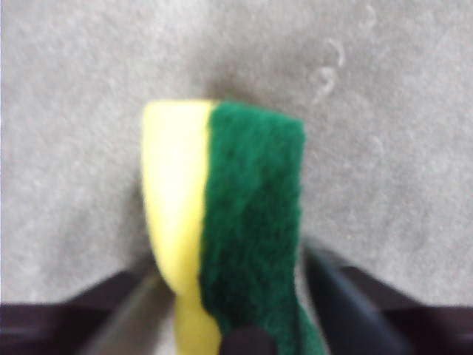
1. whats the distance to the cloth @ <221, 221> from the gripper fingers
I estimate 40 millimeters.
